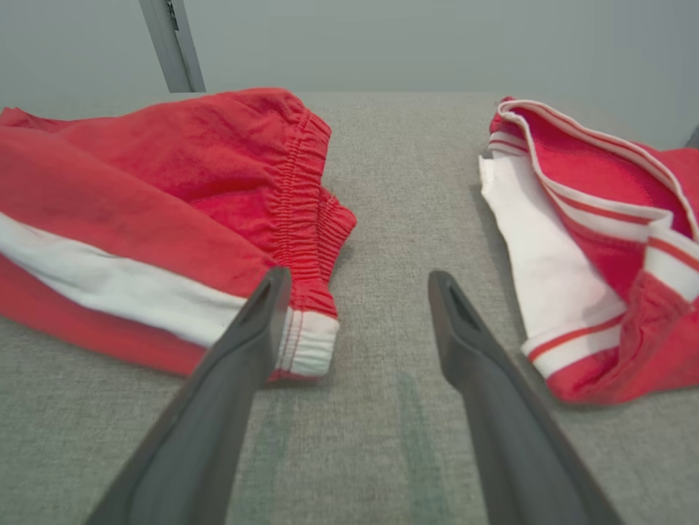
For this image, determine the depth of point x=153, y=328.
12.5 centimeters

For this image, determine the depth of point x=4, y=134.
12.2 centimeters

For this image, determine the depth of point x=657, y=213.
12.6 centimeters

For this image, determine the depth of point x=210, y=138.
14.6 centimeters

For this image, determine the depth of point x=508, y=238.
16.5 centimeters

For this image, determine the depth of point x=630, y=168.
18.3 centimeters

